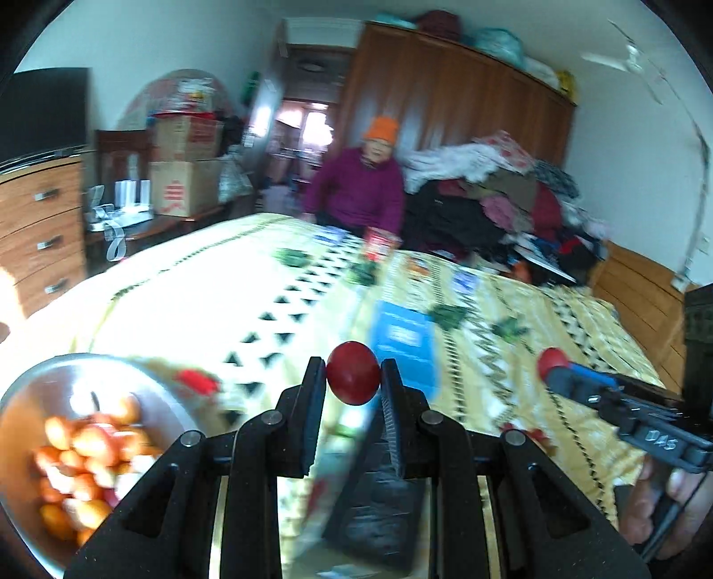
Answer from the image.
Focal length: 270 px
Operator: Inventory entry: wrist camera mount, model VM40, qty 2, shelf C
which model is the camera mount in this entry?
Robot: VM40
Operator: Estimate the distance that separates pixel (344, 196) and the yellow patterned bedspread located at (513, 303). [centimeters]
Robot: ~105.5 cm
Operator: Under 72 cm from the camera, the yellow patterned bedspread located at (513, 303)?
Robot: no
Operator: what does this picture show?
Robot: A black two-jaw gripper holds a small round red item over a bed with a patterned cover, next to a metal bowl of similar items, in a cluttered bedroom with a person in the back.
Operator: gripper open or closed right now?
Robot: The jaws are partly closed, with a small round red item between the tips.
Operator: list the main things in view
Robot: bed with patterned cover, metal bowl, small red and orange round items, clothes pile, wooden wardrobe, cardboard boxes, drawers, person
